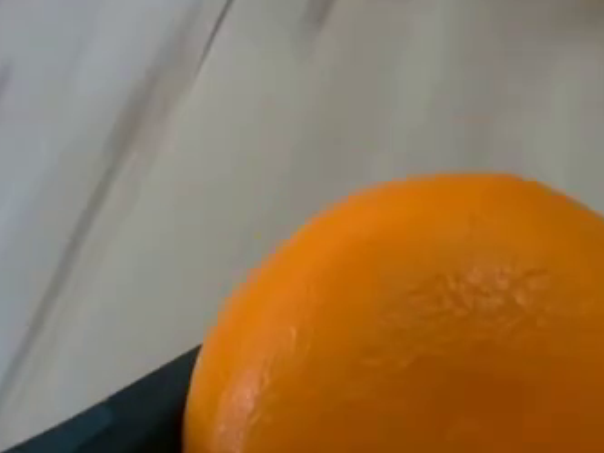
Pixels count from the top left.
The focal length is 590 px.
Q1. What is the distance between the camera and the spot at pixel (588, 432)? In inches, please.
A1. 2.3 inches.

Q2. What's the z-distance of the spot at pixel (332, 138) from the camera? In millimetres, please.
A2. 202 millimetres.

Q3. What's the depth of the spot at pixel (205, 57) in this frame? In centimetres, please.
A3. 23.7 centimetres.

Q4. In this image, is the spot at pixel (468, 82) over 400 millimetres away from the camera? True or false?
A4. False.

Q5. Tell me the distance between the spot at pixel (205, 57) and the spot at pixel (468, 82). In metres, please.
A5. 0.102 metres.

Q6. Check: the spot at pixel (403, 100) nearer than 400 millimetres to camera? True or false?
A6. True.

